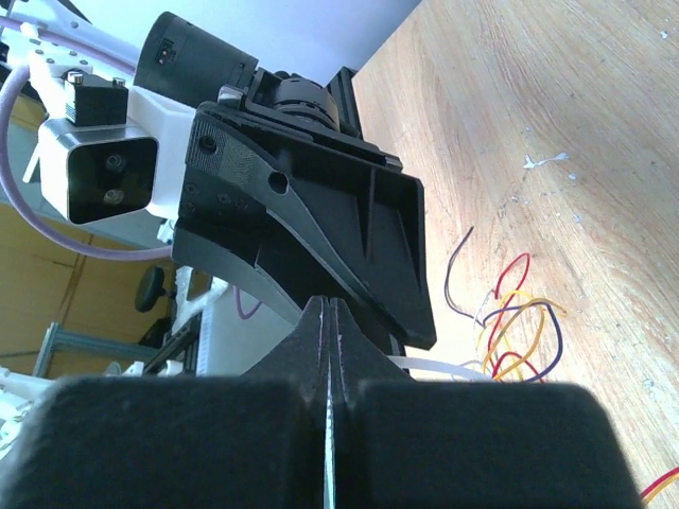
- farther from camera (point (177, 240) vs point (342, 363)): Point (177, 240).
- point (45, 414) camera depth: 3.2 centimetres.
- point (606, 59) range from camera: 35.5 centimetres.
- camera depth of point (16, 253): 318.5 centimetres.
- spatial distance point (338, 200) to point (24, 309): 393.5 centimetres.
